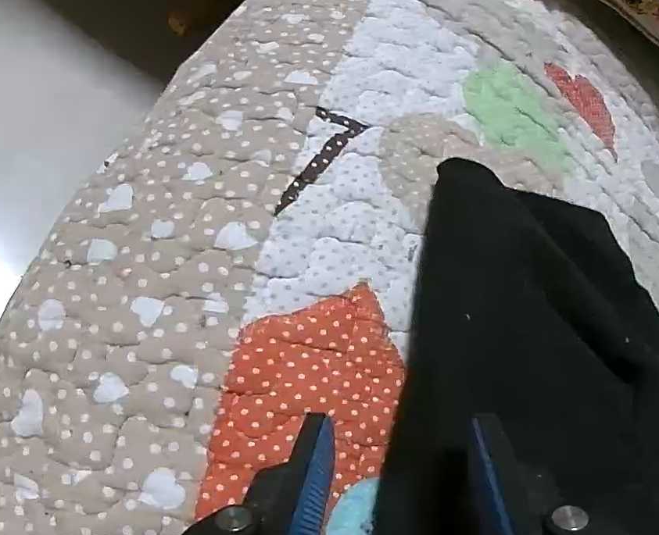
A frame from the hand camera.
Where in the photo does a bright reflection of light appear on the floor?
It appears on the pale floor at the left edge.
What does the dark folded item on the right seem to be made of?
It seems to be made of soft fabric.
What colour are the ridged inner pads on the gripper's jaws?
Blue
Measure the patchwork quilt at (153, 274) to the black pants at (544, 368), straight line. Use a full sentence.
The patchwork quilt at (153, 274) and the black pants at (544, 368) sit about 15.7 cm from each other.
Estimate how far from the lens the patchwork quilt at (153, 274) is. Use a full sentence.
The photo places the patchwork quilt at (153, 274) at a depth of 16.4 cm.
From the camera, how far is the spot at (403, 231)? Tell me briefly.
The depth of the spot at (403, 231) is 19.5 cm.
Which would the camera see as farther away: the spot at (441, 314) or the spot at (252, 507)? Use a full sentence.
Out of the spot at (441, 314) and the spot at (252, 507), the one further from the camera is the spot at (441, 314).
